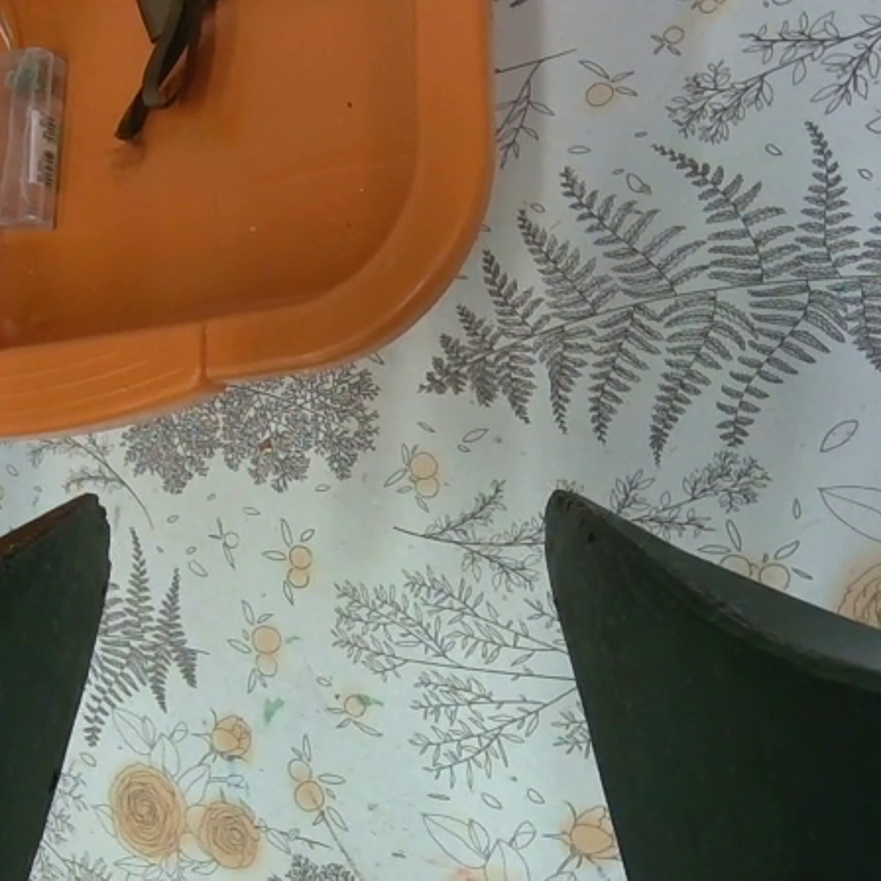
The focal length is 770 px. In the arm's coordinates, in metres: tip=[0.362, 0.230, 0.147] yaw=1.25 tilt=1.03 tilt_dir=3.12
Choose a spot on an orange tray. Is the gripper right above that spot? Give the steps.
Orange tray: pixel (292, 213)
Where the gripper would land: (496, 503)
Error right in the picture ≈ -0.073 m
Error up in the picture ≈ 0.111 m
Picture right, in the arm's axes = (cos(yaw), sin(yaw)) = (cos(1.25), sin(1.25)) = (0.315, 0.949)
Picture up, in the arm's axes = (-sin(yaw), cos(yaw)) = (-0.949, 0.315)
Move = error right × picture right + error up × picture up = -0.073 × (0.315, 0.949) + 0.111 × (-0.949, 0.315) = (-0.128, -0.034) m
Target = tip + move = (0.362, 0.230) + (-0.128, -0.034) = (0.234, 0.196) m
Distance to move = √((-0.128)² + (-0.034)²) = 0.132 m
Lined up (within 0.02 m)? 0.132 ≥ 0.02, so no
